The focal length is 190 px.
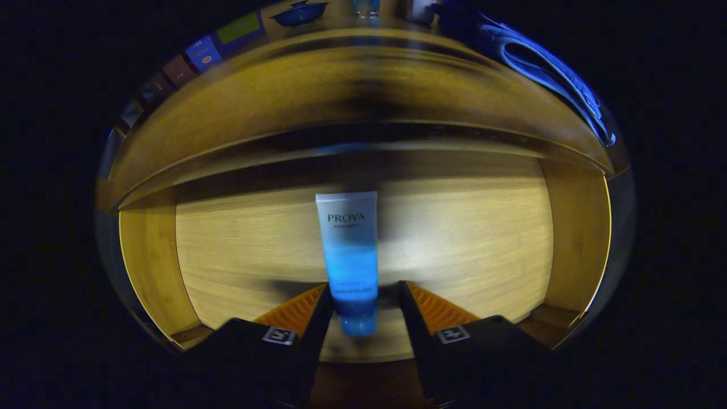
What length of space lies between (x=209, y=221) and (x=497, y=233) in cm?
30.2

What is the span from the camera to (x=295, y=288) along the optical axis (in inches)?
5.68

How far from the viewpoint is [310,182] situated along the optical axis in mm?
154

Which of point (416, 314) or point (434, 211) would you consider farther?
point (434, 211)

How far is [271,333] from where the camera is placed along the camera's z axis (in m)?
0.056

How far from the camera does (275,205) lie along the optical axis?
0.152m

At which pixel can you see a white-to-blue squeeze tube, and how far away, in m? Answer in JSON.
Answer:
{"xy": [347, 238], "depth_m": 0.107}

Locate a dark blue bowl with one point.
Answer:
(299,12)

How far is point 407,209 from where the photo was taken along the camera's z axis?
0.497 ft

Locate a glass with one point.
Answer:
(366, 7)

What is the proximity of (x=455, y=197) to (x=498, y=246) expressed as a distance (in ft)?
0.241

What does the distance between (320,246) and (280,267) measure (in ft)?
0.147

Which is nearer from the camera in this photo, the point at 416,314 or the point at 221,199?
the point at 416,314

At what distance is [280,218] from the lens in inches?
5.94

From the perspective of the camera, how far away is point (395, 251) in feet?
0.485

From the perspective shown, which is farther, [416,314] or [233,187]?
[233,187]

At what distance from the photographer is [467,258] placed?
147mm

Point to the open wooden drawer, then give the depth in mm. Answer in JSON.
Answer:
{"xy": [238, 250], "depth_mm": 147}

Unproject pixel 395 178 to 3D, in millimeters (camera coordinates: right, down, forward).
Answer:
(23, -33, 154)

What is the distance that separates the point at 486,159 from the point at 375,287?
6.83 inches

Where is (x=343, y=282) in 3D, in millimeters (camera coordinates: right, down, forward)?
(-15, 53, 114)
